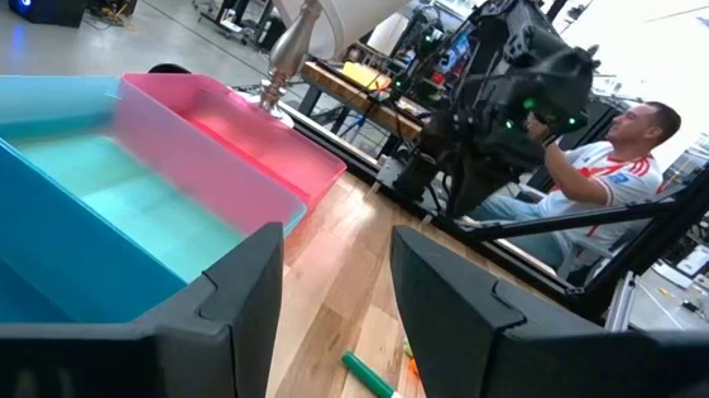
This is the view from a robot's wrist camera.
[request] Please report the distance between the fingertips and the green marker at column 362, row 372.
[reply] 25.7 cm.
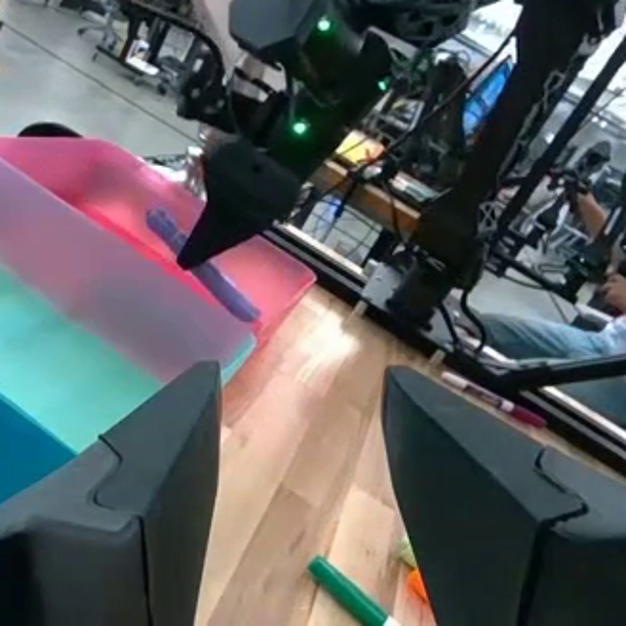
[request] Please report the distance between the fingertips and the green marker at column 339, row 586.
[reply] 25.7 cm.
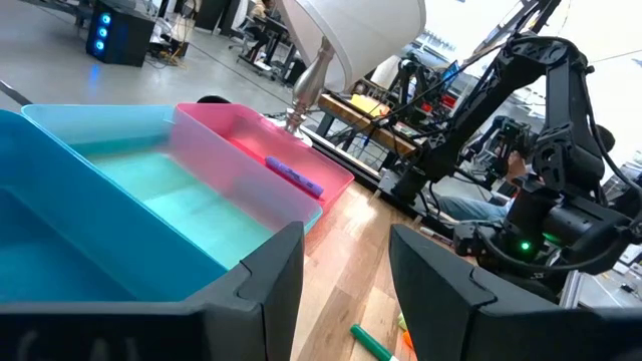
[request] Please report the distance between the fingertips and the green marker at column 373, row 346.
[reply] 25.8 cm.
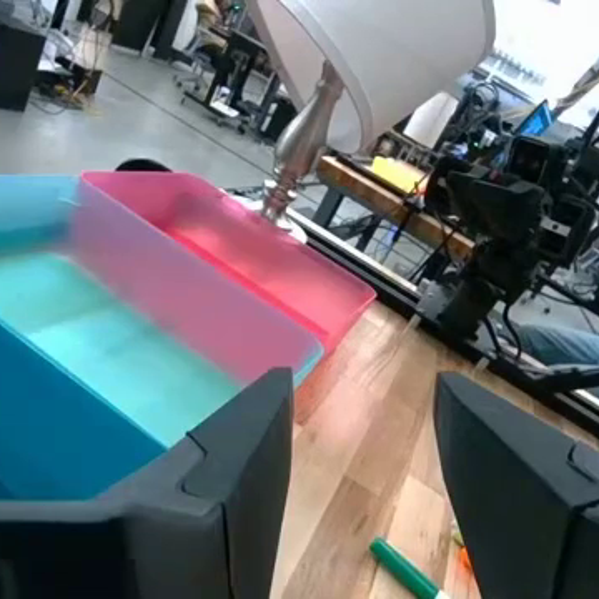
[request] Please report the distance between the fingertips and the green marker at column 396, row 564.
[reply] 25.7 cm.
